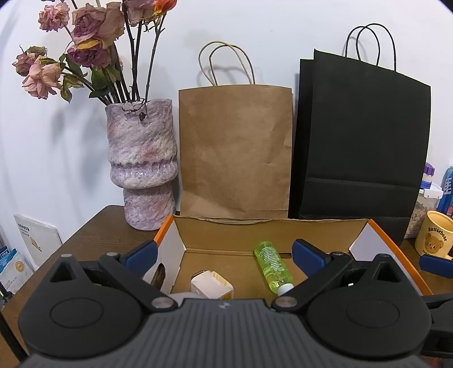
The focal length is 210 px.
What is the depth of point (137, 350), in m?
0.037
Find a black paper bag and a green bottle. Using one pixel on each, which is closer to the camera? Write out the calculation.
Black paper bag: pixel (361, 143), depth ≈ 27.7 cm
Green bottle: pixel (279, 279), depth ≈ 24.4 cm
Depths: 24.4 < 27.7
Closer: green bottle
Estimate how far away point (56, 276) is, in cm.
6.4
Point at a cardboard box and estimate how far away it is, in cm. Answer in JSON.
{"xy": [192, 245], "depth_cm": 33.0}
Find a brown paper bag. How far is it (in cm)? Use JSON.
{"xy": [235, 130], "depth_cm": 34.7}
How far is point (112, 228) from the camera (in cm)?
38.6
